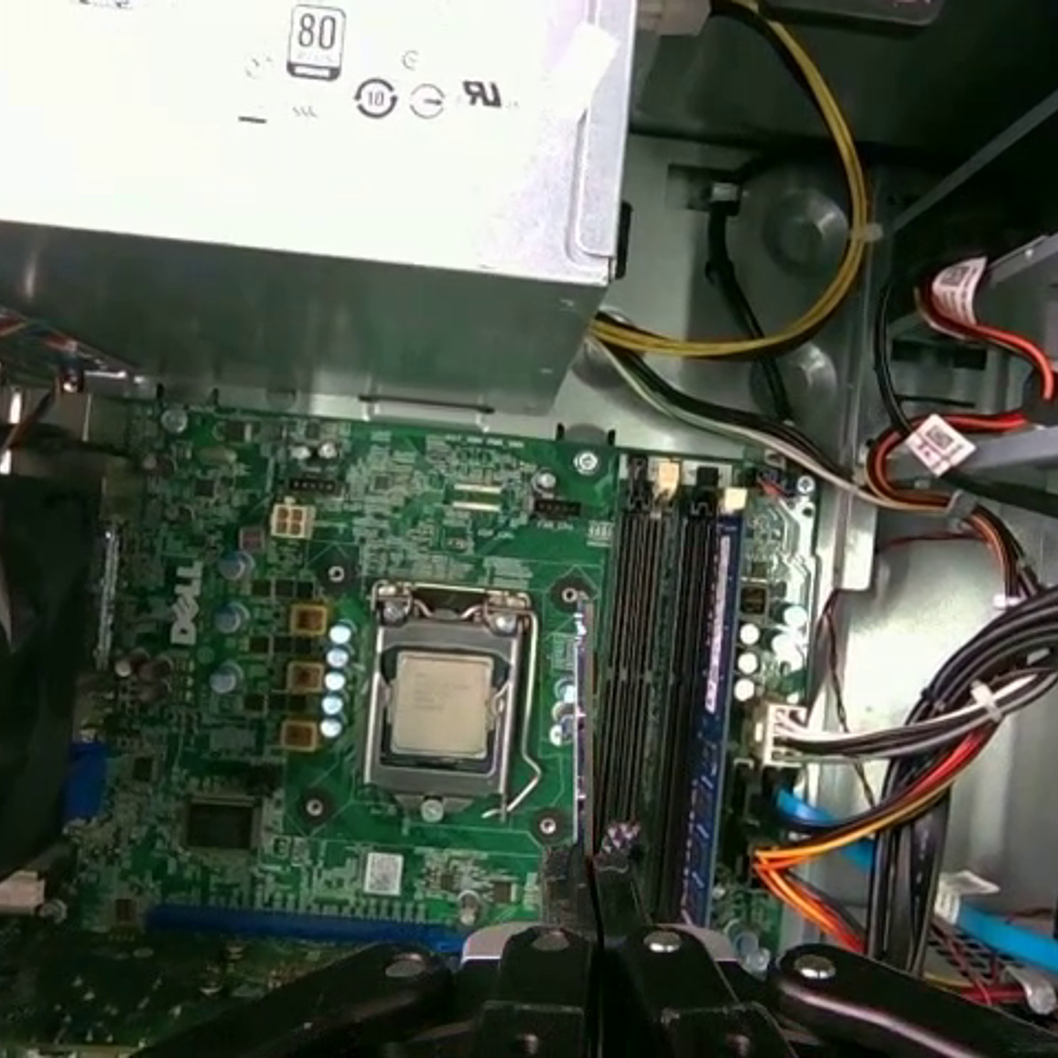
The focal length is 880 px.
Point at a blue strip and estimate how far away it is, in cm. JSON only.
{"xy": [1015, 942], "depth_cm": 25.0}
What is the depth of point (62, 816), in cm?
22.1
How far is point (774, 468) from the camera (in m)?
0.285
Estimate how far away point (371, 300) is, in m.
0.165
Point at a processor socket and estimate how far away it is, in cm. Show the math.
Position in the image: (452, 677)
Opposite edges: (445, 801), (456, 590)
Size in pixels = √((456 - 445)² + (801 - 590)²) = 211 px
Physical size ≈ 6.7 cm
Depth = focal length · physical size / size in pixels = 880 · 6.7 / 211 = 27.9 cm
